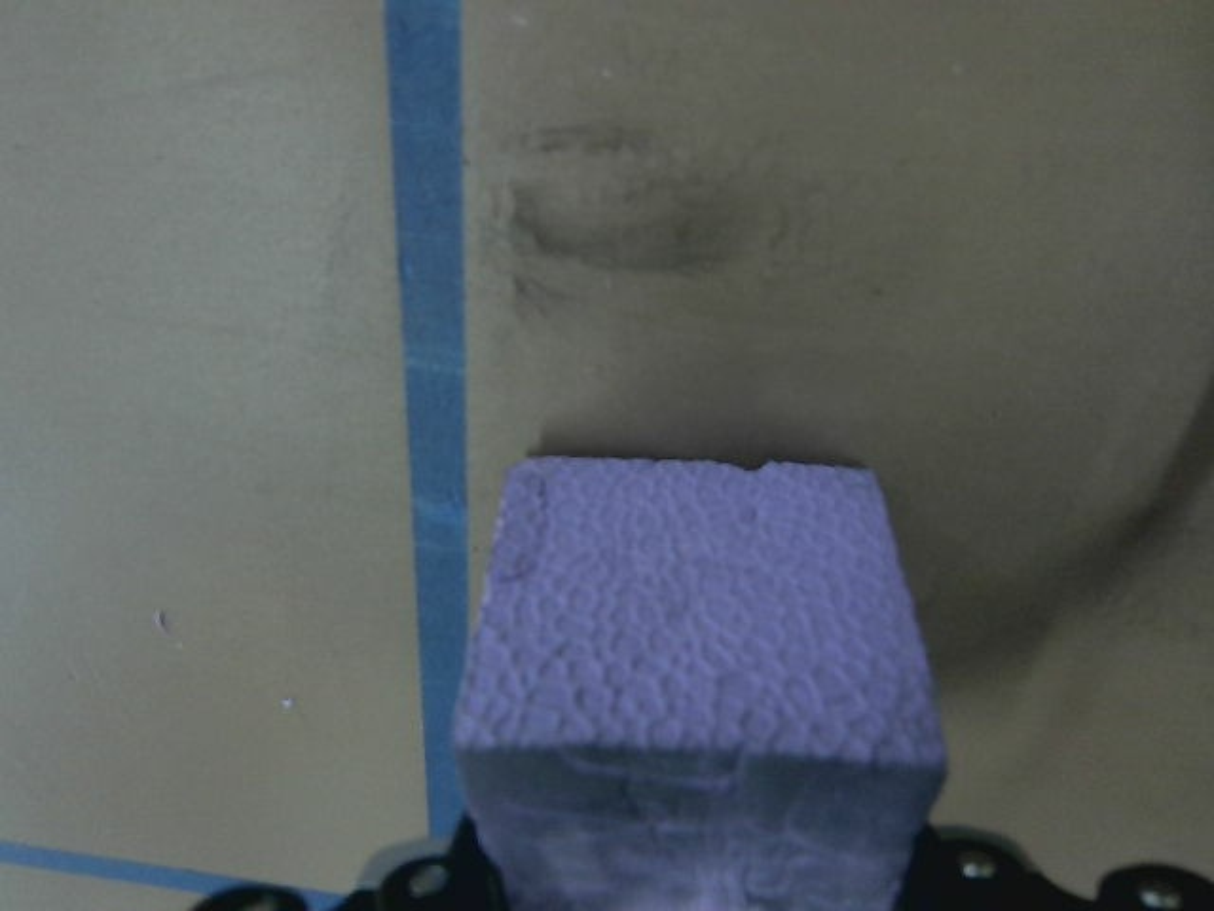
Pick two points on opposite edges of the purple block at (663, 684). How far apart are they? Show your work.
Real size ≈ 5.5 cm
Endpoints: (463, 684), (932, 684)
Size in pixels = 932 - 463 = 469 px
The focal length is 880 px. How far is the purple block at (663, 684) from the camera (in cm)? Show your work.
Distance from the camera = focal length * real size / size in pixels = 880 * 5.5 / 469 = 10.3 cm
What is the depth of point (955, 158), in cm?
11.6
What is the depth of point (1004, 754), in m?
0.176
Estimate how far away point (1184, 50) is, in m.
0.107
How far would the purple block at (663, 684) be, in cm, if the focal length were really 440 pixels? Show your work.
Distance from the camera = focal length * real size / size in pixels = 440 * 5.5 / 469 = 5.2 cm
